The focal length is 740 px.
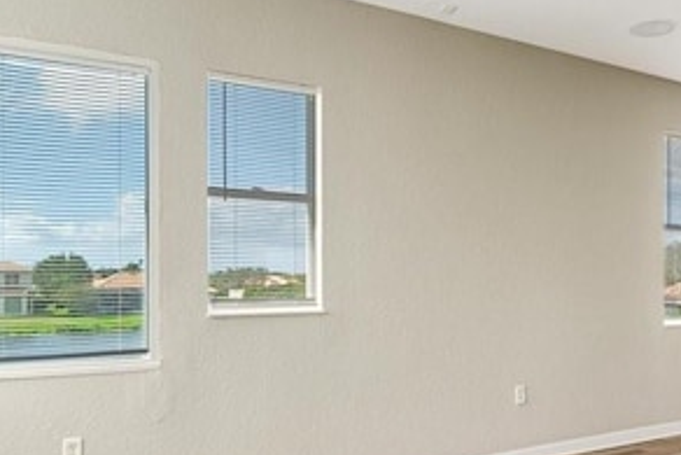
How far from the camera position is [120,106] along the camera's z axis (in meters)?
3.98

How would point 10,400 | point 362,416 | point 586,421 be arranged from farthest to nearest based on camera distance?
point 586,421 → point 362,416 → point 10,400

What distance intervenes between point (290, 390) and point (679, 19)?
3.23 meters

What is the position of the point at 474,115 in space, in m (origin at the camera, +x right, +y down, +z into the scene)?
(0.88, -0.72, 4.84)

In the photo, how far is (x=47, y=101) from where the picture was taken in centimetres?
384

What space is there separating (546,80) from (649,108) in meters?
1.09

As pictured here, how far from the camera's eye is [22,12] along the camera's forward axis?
3.78 meters

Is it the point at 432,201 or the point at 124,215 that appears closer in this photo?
the point at 124,215

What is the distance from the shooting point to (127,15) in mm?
3977

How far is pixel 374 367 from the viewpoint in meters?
4.36

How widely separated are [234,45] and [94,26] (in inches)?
25.9

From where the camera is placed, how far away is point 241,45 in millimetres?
4203

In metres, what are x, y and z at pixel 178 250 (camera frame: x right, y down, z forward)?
(-0.78, 0.13, 3.95)

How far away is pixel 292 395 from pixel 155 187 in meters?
1.29

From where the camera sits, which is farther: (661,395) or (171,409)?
(661,395)

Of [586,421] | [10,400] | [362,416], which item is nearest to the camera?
[10,400]

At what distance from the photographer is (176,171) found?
3992 millimetres

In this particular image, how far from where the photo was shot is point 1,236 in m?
3.70

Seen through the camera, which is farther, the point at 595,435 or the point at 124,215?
the point at 595,435

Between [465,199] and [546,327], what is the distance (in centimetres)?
109

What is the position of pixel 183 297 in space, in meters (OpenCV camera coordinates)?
(-0.76, 0.37, 3.93)

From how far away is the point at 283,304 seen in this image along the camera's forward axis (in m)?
4.25

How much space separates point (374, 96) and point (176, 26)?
1121 mm
